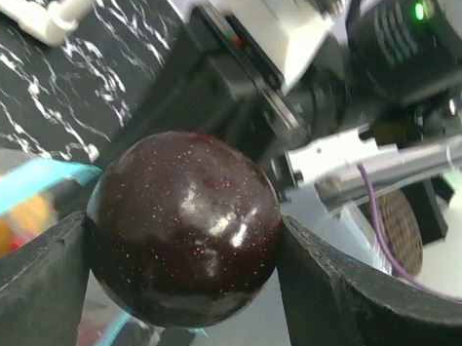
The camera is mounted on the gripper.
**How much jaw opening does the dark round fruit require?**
2.3 in

